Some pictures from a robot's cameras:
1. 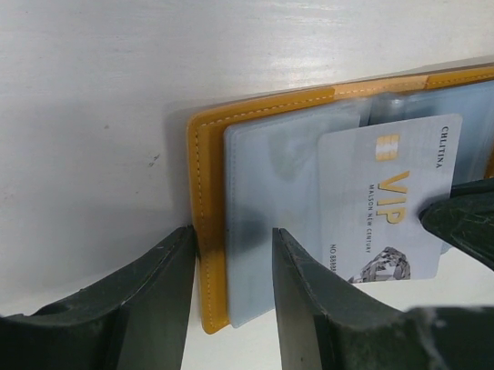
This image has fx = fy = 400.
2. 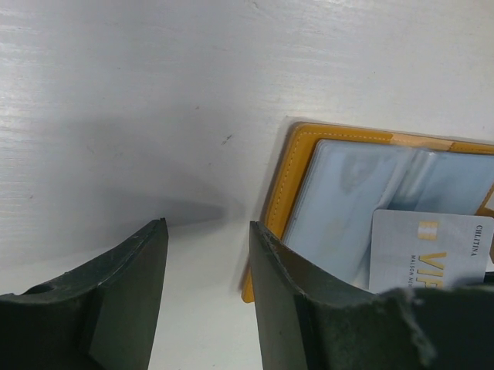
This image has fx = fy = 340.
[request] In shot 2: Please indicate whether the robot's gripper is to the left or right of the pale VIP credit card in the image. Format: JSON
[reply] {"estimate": "left"}
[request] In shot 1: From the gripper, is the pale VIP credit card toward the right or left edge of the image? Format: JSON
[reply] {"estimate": "right"}
